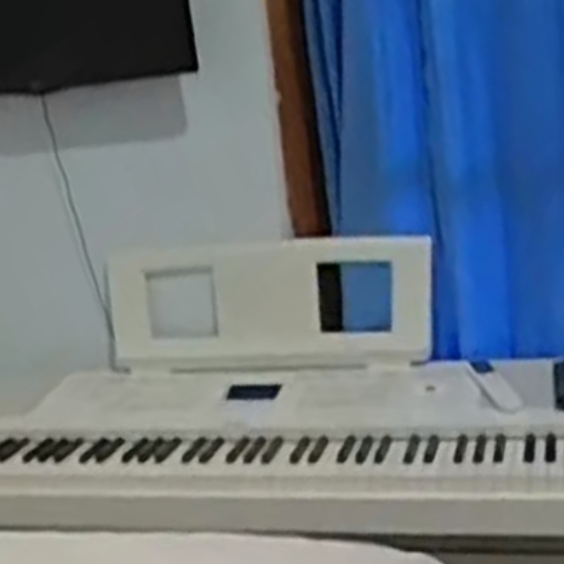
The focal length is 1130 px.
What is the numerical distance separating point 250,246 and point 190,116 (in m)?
0.235

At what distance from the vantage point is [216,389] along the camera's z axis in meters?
1.811

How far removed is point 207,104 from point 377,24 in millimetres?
293

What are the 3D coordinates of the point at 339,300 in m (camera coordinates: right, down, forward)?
(0.094, 0.031, 1.865)

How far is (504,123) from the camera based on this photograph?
1.741 metres

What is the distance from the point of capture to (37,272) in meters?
1.994

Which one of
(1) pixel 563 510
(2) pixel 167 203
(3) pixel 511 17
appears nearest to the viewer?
(1) pixel 563 510

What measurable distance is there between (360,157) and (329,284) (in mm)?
216

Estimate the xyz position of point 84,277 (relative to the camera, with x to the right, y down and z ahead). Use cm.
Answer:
(-34.6, -0.7, 197.1)

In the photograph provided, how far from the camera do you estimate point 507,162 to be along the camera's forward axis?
5.749 ft

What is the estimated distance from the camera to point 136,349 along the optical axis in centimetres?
194.9

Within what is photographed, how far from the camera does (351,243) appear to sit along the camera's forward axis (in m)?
1.845

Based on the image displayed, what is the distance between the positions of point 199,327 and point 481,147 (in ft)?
1.820

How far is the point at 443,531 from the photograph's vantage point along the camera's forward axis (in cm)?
165.9

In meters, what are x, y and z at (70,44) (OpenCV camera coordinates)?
(-0.341, -0.381, 1.831)

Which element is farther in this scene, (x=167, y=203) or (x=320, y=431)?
(x=167, y=203)

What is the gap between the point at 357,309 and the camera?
1.862 metres

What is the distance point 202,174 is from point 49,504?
602mm

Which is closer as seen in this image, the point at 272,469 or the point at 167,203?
the point at 272,469

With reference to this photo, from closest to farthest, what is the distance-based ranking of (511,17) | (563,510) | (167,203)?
(563,510)
(511,17)
(167,203)

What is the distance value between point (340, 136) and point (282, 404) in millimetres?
433

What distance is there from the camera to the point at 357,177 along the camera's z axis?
1.813 m

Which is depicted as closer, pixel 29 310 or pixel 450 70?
pixel 450 70
